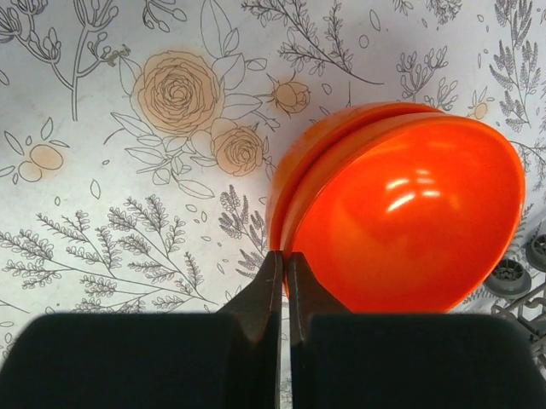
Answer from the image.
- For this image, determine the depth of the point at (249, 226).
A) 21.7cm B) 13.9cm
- A)
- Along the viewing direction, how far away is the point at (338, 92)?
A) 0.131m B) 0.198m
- B)
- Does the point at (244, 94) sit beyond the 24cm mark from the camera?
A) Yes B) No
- B)
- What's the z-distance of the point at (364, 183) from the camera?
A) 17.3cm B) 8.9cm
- A)
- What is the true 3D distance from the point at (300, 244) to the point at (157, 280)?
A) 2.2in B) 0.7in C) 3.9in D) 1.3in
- C)
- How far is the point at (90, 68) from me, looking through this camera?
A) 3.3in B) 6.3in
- B)
